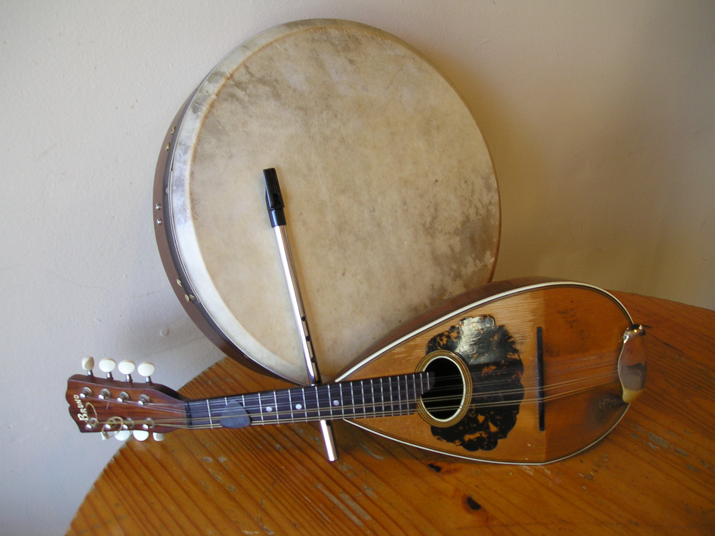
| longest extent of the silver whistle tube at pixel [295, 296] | 0.289 m. |
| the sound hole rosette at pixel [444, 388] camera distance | 0.634 m. |
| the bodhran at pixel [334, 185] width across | 0.357 m. |
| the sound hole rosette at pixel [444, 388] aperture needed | 0.053 m. |
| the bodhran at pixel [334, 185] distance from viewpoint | 0.638 m. |
